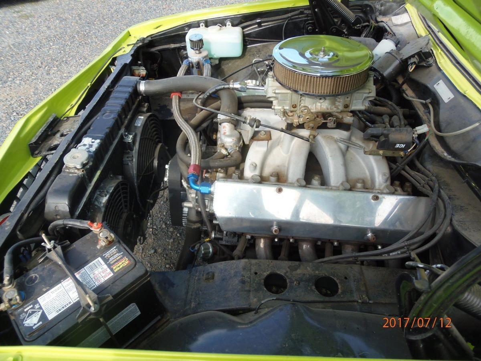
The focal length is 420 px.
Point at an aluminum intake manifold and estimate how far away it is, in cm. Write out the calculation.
Location: (323, 149)
Endpoints: (249, 143), (388, 172)
Size in pixels = sqrt((388 - 249)^2 + (172 - 143)^2) = 142 px
Real size: about 35.1 cm
Depth = focal length * real size / size in pixels = 420 * 35.1 / 142 = 103.8 cm
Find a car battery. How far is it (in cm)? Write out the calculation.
Location: (64, 301)
Endpoints: (8, 311), (151, 286)
Size in pixels = sqrt((151 - 8)^2 + (311 - 286)^2) = 145 px
Real size: about 26.6 cm
Depth = focal length * real size / size in pixels = 420 * 26.6 / 145 = 77.0 cm
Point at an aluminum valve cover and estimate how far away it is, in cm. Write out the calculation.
Location: (314, 211)
Endpoints: (212, 205), (428, 222)
Size in pixels = sqrt((428 - 212)^2 + (222 - 205)^2) = 217 px
Real size: about 48.7 cm
Depth = focal length * real size / size in pixels = 420 * 48.7 / 217 = 94.3 cm
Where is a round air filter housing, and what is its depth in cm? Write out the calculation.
Location: (322, 65)
Endpoints: (274, 63), (368, 65)
Size in pixels = sqrt((368 - 274)^2 + (65 - 63)^2) = 94 px
Real size: about 21.3 cm
Depth = focal length * real size / size in pixels = 420 * 21.3 / 94 = 95.2 cm
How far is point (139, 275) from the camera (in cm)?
79.5
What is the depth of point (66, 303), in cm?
74.7
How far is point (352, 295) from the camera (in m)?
0.876
